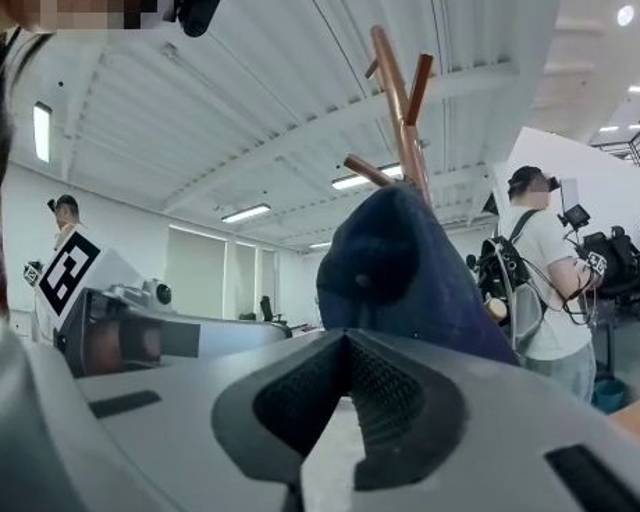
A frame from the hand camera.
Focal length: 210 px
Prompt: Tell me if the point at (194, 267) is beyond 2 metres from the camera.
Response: Yes.

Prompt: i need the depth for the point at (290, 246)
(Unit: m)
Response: About 5.16 metres.

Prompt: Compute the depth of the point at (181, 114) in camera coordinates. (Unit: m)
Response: About 1.77 metres.

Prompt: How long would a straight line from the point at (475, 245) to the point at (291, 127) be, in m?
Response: About 5.13 metres.

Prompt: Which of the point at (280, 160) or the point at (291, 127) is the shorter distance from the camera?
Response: The point at (291, 127).

